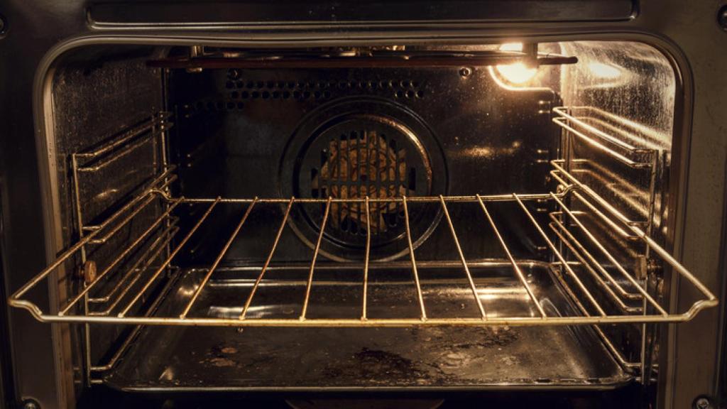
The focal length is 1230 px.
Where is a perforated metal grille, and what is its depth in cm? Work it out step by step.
Location: (365, 176)
Opposite edges: (359, 243), (369, 118)
Apparent size = √((369 − 359)² + (243 − 118)²) = 125 px
Physical size ≈ 14.5 cm
Depth = focal length × physical size / apparent size = 1230 × 14.5 / 125 = 142.7 cm
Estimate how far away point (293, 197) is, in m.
1.421
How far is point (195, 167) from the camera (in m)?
1.424
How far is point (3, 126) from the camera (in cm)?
108.6
